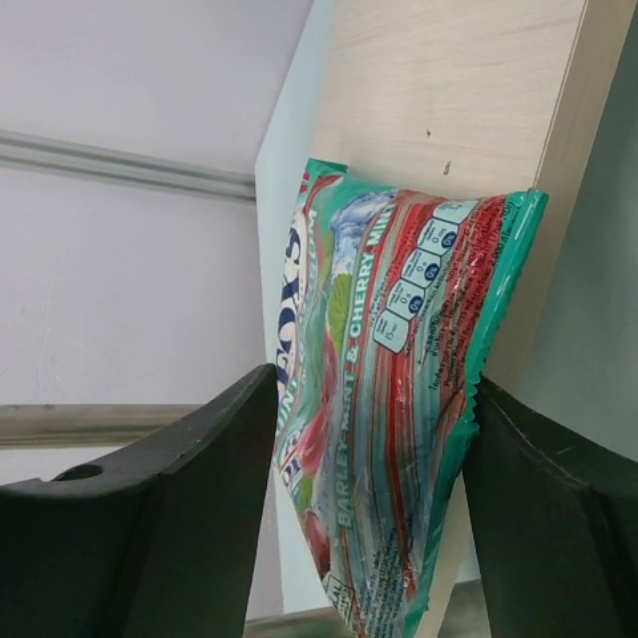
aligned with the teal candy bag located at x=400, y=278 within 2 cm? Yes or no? No.
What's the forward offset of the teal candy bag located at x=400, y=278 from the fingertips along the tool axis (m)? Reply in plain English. To be level with the teal candy bag located at x=400, y=278, the gripper must still advance 0.012 m.
